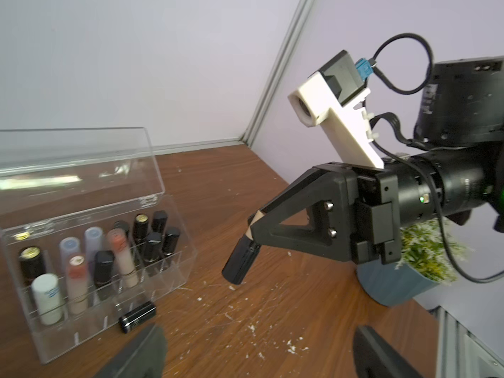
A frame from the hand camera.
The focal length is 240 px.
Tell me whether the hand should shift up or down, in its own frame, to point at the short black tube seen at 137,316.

Down

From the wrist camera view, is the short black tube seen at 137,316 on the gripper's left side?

Yes

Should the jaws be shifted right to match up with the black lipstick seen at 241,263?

No

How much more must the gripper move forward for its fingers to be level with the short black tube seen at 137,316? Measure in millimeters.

Approx. 144 millimeters

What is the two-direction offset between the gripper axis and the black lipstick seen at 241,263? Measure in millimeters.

12 millimeters to the left / 53 millimeters down

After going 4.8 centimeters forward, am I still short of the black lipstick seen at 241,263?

Yes

